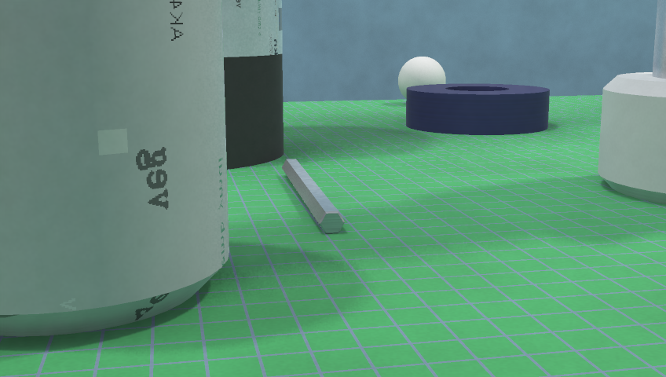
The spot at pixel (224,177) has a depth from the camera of 15.7 cm.
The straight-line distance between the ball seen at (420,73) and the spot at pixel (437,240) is 32.9 cm.
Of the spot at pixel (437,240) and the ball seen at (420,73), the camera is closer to the spot at pixel (437,240).
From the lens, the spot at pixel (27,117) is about 12.5 cm away.
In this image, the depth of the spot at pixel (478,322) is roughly 14.4 cm.
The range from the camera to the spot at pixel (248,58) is 29.5 cm.
